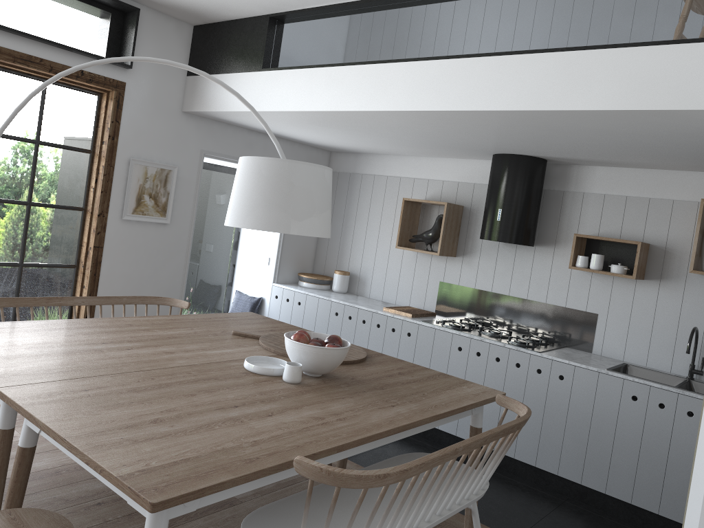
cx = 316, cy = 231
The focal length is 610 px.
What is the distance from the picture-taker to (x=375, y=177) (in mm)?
5954

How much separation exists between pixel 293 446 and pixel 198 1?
336cm

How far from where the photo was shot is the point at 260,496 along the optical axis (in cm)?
315

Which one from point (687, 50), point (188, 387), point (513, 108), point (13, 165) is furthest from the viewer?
point (13, 165)

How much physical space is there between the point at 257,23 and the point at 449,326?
2713 millimetres

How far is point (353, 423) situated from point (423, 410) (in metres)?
0.42

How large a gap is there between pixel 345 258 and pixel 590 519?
3.14 meters

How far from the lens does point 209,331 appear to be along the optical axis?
3423 mm

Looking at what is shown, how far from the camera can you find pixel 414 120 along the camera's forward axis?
3.79 metres

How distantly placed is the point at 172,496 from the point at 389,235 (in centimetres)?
446

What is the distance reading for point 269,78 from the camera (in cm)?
428

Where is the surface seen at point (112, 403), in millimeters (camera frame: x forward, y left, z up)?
(2079, 698, -588)

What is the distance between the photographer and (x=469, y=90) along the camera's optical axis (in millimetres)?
3249

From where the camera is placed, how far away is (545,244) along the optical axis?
190 inches

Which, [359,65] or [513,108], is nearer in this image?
[513,108]

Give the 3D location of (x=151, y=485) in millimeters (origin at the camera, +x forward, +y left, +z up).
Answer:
(1542, 418, -645)

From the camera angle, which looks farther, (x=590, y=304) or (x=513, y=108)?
(x=590, y=304)

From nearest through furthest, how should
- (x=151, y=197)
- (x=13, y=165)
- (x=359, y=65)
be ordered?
(x=359, y=65) → (x=13, y=165) → (x=151, y=197)

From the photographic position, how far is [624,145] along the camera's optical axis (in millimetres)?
3603

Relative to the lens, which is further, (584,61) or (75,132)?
(75,132)

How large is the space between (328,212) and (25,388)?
129 cm

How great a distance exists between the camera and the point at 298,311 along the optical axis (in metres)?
5.72

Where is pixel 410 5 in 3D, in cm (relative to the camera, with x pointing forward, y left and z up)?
(363, -55, 135)
